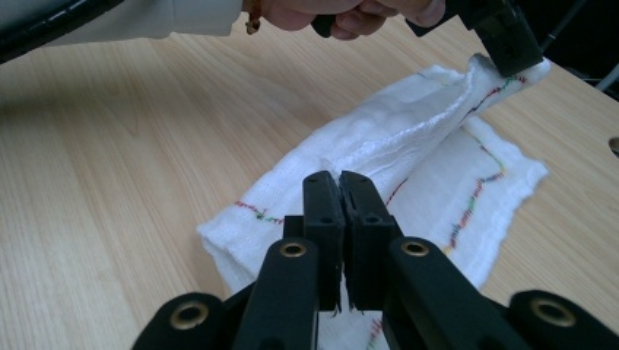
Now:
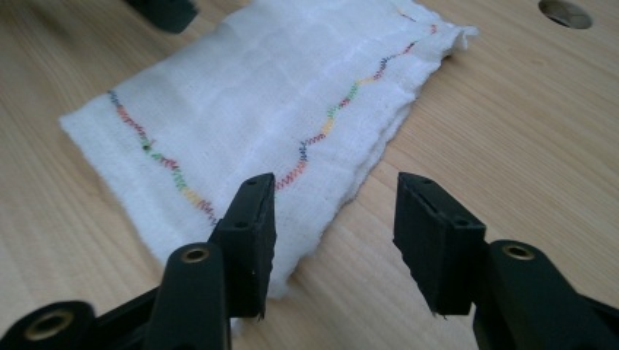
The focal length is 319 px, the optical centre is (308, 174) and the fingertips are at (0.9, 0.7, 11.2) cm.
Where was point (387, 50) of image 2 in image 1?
[480, 172]
